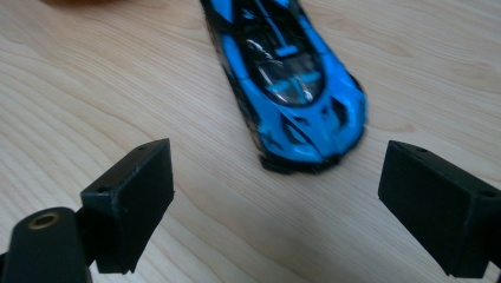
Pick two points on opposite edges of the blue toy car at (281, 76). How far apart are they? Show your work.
True size ≈ 6.5 cm
Edges: (235, 95), (335, 55)
Apparent size = √((335 - 235)² + (95 - 55)²) = 108 px
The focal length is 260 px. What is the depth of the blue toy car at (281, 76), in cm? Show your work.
Distance = focal length · true size / apparent size = 260 · 6.5 / 108 = 15.6 cm
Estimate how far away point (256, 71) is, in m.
0.147
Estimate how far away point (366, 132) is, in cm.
16.0
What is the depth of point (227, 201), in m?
0.143
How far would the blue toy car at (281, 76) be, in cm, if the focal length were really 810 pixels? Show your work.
Distance = focal length · true size / apparent size = 810 · 6.5 / 108 = 48.8 cm
